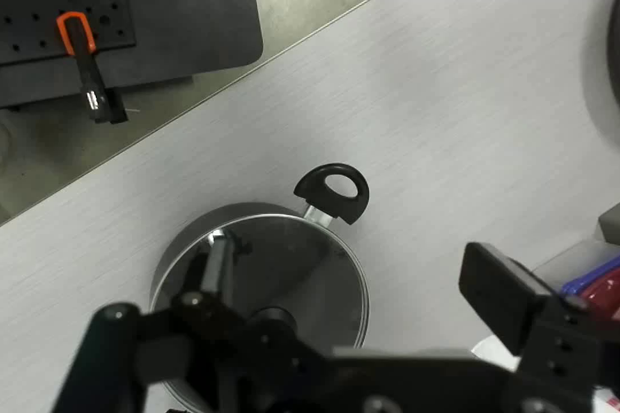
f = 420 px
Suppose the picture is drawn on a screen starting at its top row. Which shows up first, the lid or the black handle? the black handle
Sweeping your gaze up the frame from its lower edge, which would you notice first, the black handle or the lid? the lid
